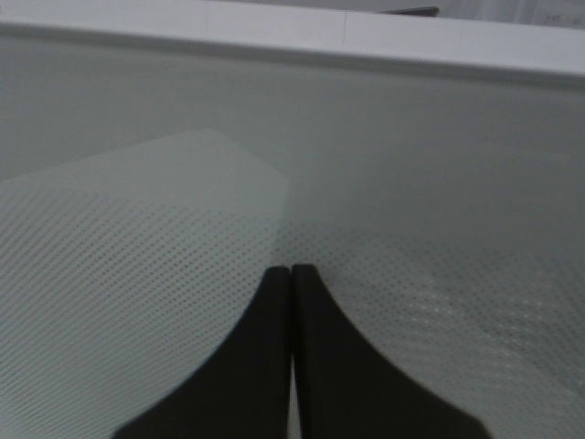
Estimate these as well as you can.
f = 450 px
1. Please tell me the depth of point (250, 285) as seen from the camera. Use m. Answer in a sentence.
The camera is separated from point (250, 285) by 0.133 m.
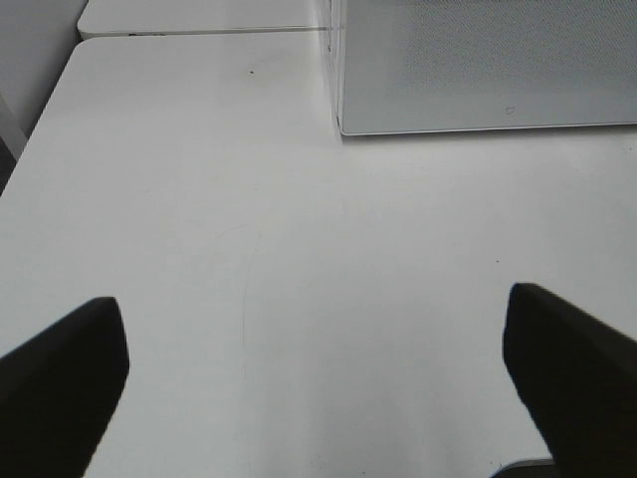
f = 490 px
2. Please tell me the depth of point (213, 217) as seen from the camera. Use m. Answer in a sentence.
The camera is separated from point (213, 217) by 0.471 m.
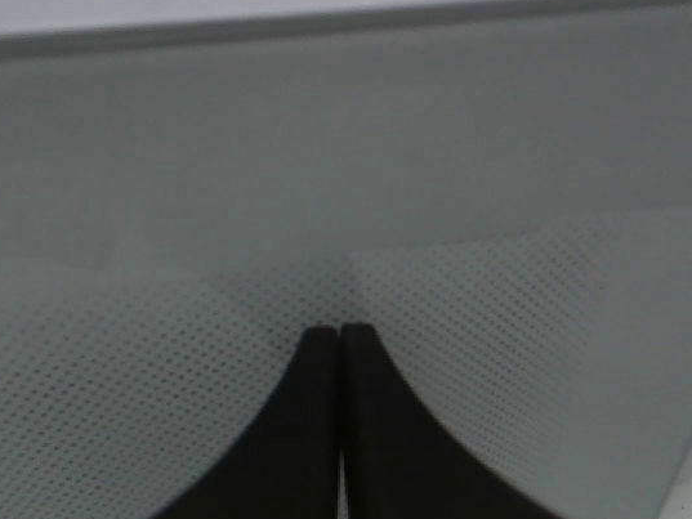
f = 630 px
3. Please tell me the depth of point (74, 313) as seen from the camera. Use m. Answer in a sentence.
The camera is separated from point (74, 313) by 0.113 m.
